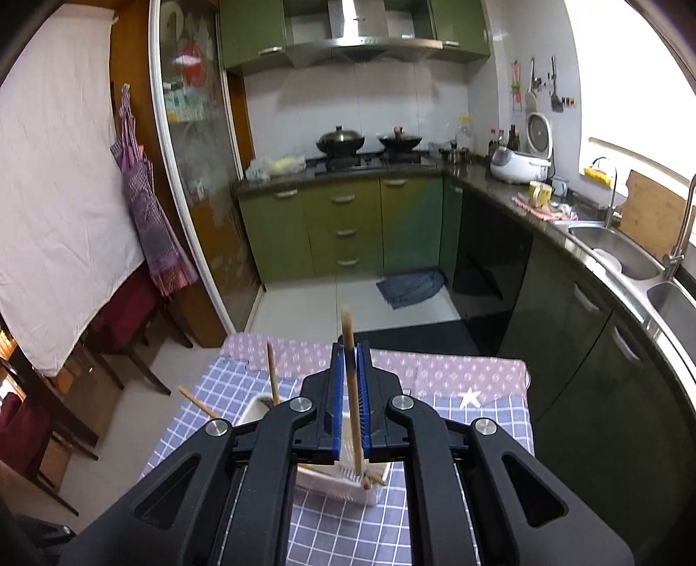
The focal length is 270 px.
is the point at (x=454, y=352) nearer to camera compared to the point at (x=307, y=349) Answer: No
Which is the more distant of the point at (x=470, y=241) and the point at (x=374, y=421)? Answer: The point at (x=470, y=241)
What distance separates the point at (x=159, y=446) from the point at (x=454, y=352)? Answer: 135.0 cm
